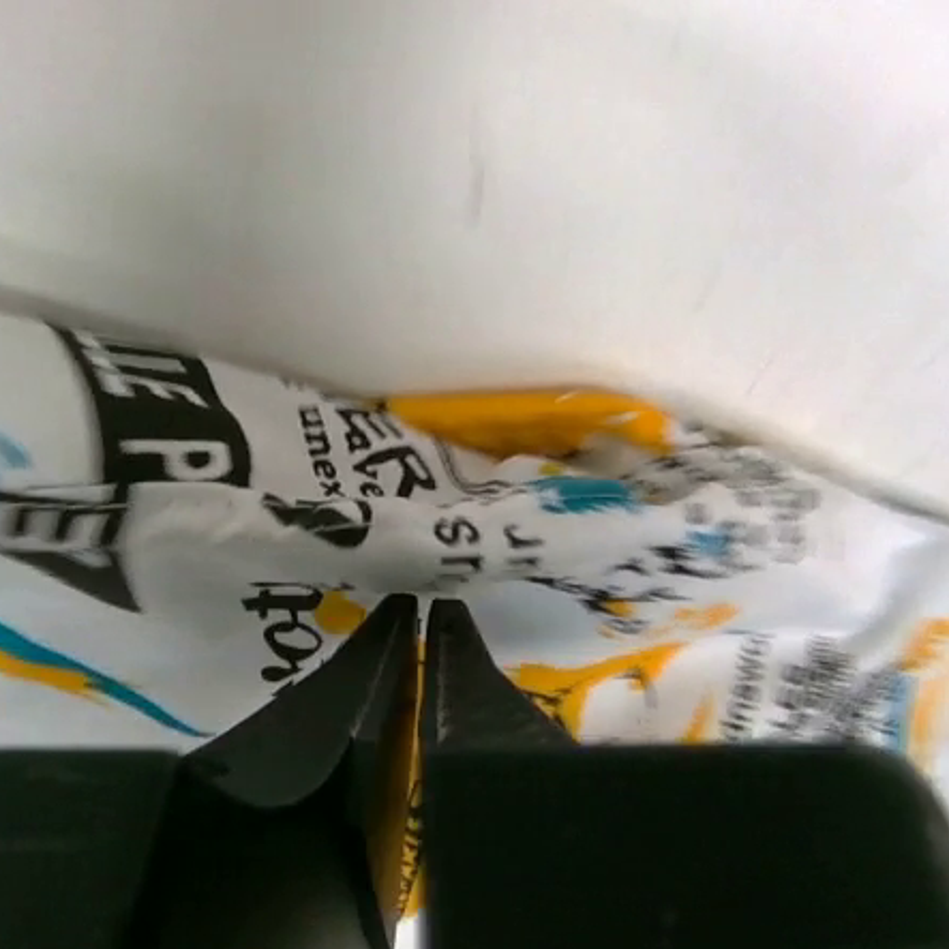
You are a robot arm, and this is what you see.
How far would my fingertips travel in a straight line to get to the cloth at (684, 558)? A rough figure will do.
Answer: about 0.05m
